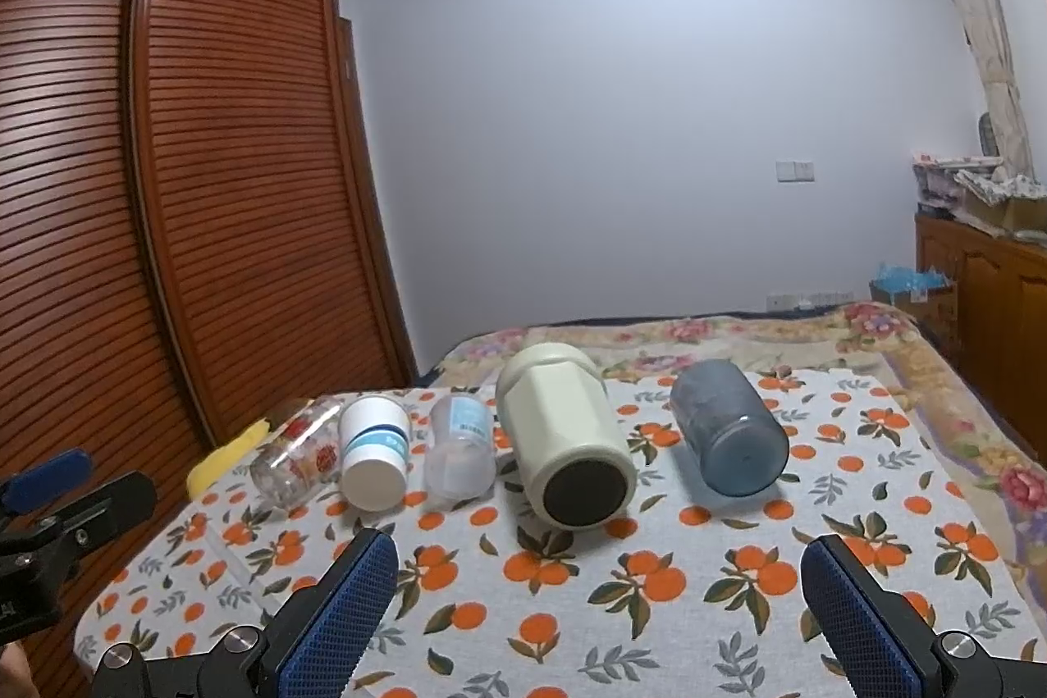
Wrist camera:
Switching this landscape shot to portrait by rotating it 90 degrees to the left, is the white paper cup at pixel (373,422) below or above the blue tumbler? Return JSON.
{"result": "below"}
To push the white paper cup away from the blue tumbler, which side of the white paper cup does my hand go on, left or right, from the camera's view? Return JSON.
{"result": "right"}
